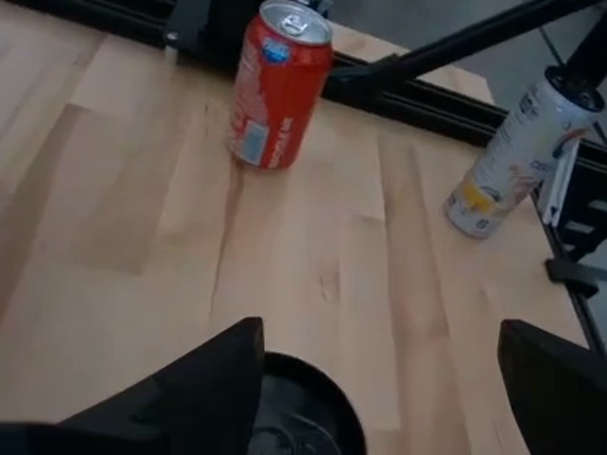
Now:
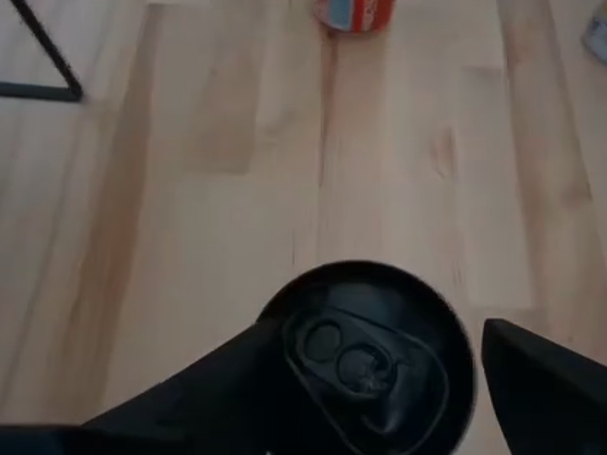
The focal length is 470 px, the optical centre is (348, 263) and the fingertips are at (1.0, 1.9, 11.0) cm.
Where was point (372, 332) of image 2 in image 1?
[284, 412]
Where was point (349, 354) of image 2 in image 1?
[259, 435]
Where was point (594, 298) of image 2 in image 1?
[451, 424]
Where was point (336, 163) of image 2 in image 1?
[230, 278]
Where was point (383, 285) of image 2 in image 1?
[286, 378]
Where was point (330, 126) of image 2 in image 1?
[228, 244]
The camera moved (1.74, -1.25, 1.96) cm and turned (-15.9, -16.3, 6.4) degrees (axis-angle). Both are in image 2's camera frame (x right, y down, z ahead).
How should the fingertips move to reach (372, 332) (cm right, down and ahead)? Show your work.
In image 1: (284, 412)
Lens distortion: small
Corrected for the turn = (284, 412) rotated by (15.9, 16.3, -6.4) degrees = (428, 275)
Disparity in y = 275 - 332 = -57 px
Pixels from centre = 275 - 263 = 12 px
Depth = (focal length · move down - pixels from centre · move ahead) / disparity = (470 · (-1.25) - 12 · 1.96) / (-57) = (-587.5 - 23.52) / (-57) = -611.02 / (-57) = 10.7 cm
Right of the camera = (x - centre x) · depth / focal length = (372 - 348) · 10.7 / 470 = 0.5 cm
Down from the camera = (y - centre y) · depth / focal length = (332 - 263) · 10.7 / 470 = 1.6 cm
Offset = (right, down, depth) - fingertips = (0.5, 1.6, 10.7) - (1.0, 1.9, 11.0) = (-0.5, -0.3, -0.3) cm
Would the fingertips close on that exact spot? yes
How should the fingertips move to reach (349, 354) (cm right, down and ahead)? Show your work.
In image 1: (259, 435)
Lens distortion: small
Corrected for the turn = (259, 435) rotated by (15.9, 16.3, -6.4) degrees = (407, 297)
Disparity in x = 407 - 349 = 58 px
Pixels from centre = 407 - 348 = 59 px
Depth = (focal length · move right - pixels from centre · move ahead) / disparity = (470 · 1.74 - 59 · 1.96) / 58 = (817.8 - 115.64) / 58 = 702.16 / 58 = 12.1 cm
Right of the camera = (x - centre x) · depth / focal length = (349 - 348) · 12.1 / 470 = 0.0 cm
Down from the camera = (y - centre y) · depth / focal length = (354 - 263) · 12.1 / 470 = 2.3 cm
Offset = (right, down, depth) - fingertips = (0.0, 2.3, 12.1) - (1.0, 1.9, 11.0) = (-1.0, 0.4, 1.1) cm
Would the fingertips close on that exact spot? maybe
